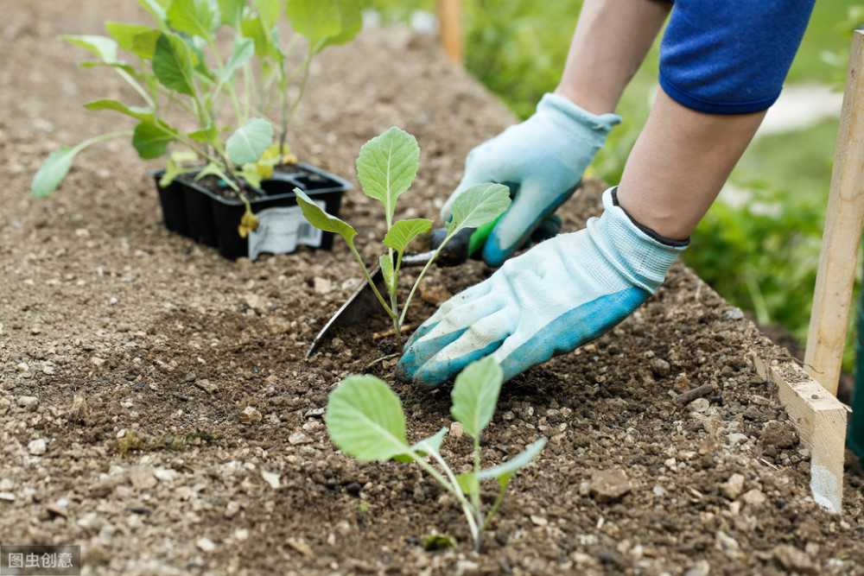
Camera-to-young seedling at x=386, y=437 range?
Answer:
Roughly 62.5cm.
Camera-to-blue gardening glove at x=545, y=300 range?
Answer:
Roughly 75.3cm.
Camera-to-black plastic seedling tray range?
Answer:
Roughly 93.9cm.
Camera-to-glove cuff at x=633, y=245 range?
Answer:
Roughly 73.9cm.
